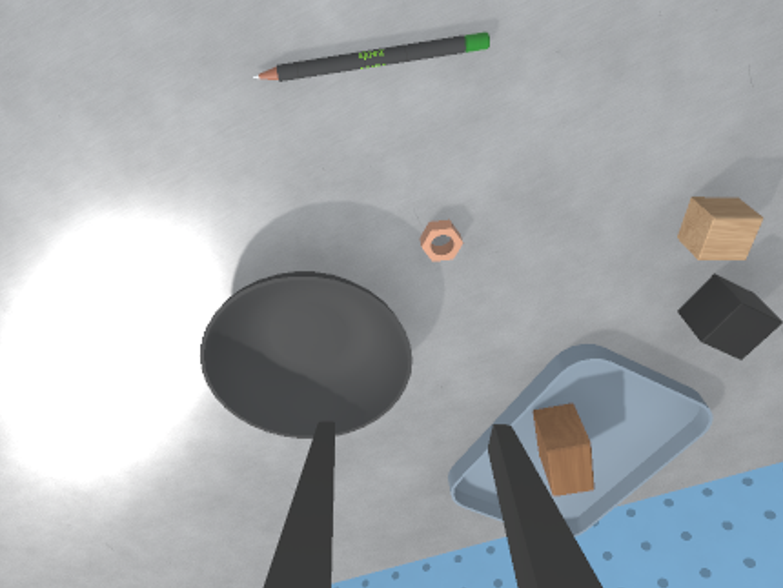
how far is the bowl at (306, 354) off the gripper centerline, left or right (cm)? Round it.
5 centimeters left.

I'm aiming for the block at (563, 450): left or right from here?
Right.

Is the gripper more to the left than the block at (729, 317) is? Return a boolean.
True

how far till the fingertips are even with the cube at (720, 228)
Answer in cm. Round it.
Around 25 centimeters.

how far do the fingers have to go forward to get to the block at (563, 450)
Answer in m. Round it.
Around 0.23 meters.

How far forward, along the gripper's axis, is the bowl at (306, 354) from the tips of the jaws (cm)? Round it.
Around 28 centimeters.

